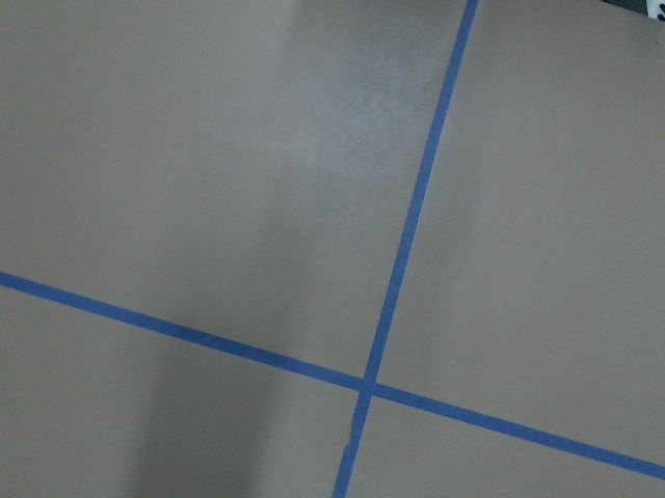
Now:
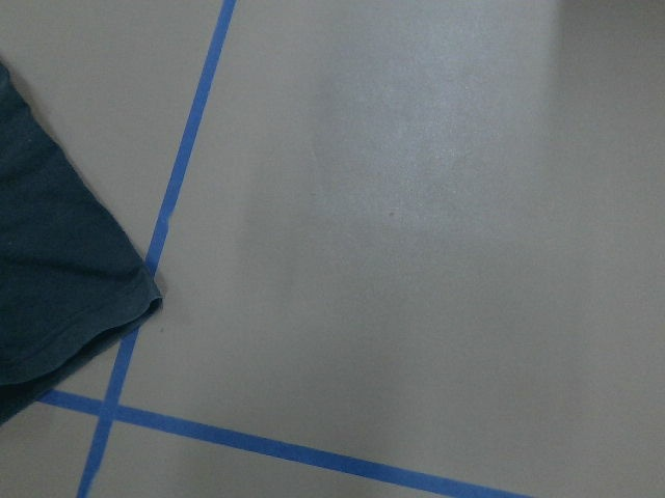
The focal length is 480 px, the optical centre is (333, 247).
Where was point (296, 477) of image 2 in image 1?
[18, 304]
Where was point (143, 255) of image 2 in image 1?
out of view
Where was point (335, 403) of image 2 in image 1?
[61, 249]
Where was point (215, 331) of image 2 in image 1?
out of view
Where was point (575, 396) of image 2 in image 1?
[258, 261]
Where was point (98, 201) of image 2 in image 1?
out of view
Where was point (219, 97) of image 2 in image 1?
out of view
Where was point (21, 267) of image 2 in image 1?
out of view
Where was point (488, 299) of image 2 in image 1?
[205, 181]
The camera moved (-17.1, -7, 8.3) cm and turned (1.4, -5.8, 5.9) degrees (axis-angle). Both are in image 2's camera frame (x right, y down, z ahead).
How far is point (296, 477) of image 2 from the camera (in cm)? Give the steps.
In image 1: (18, 304)
Lens distortion: small
Without the rotation = (18, 304) rotated by (-1.4, 5.8, -5.9) degrees = (90, 340)
Disparity in x = 90 − 296 = -206 px
Pixels from centre = 90 − 333 = -243 px
Depth = (focal length × move right − pixels from centre × move ahead) / disparity = (480 × (-17.1) − (-243) × 8.3) / (-206) = (-8208 − (-2016.9)) / (-206) = -6191.1 / (-206) = 30.1 cm
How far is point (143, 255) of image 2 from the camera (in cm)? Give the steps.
In image 1: out of view, so can't triangulate
Estimated depth ≈ 33.6 cm
